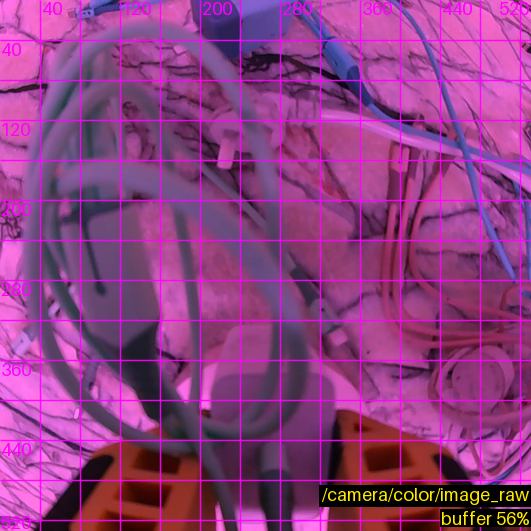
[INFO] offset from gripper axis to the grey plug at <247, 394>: Left 0.001 meters, up 0.017 meters.
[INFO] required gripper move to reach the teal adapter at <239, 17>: Left 0.006 meters, up 0.118 meters, forward 0.095 meters.
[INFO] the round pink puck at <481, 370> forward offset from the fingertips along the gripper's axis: 0.040 meters.
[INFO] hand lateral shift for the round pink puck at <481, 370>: Right 0.117 meters.
